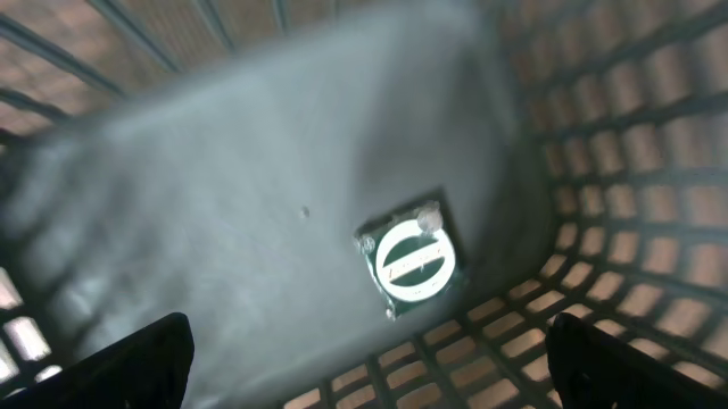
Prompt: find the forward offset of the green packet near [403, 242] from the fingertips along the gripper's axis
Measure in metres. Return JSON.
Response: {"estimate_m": 0.16}

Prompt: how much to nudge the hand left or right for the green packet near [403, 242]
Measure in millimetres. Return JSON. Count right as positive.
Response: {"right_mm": 27}

